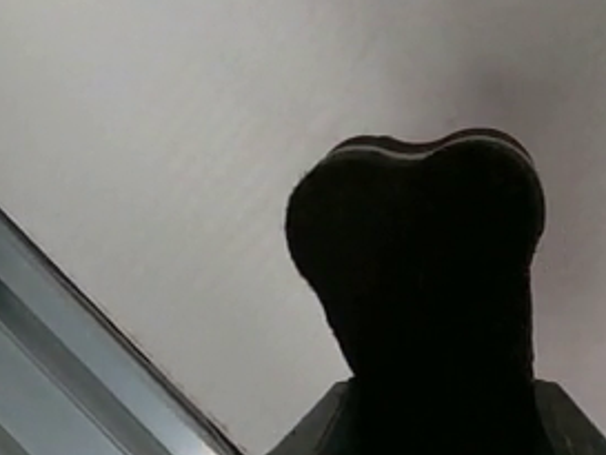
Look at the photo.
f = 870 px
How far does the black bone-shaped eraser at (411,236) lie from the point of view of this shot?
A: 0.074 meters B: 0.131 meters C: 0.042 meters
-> B
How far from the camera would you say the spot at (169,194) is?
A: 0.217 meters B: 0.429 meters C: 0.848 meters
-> A
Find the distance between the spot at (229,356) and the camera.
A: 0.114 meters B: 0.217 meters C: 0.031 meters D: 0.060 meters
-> B
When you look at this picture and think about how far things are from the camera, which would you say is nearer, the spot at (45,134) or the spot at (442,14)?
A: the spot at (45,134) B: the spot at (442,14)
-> B
